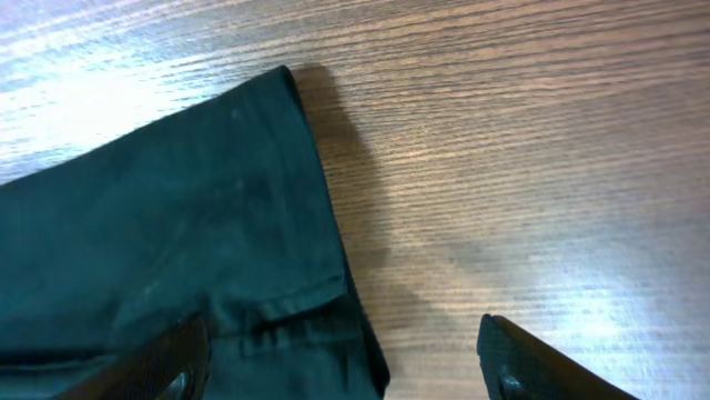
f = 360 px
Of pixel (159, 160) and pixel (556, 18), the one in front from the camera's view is pixel (556, 18).
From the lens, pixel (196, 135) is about 6 inches away.
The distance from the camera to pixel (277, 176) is 6 inches.
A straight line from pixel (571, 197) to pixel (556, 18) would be 3 inches long.
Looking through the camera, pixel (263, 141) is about 6 inches away.
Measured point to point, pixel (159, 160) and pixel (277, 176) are 2 inches apart.
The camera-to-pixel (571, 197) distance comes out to 6 inches.
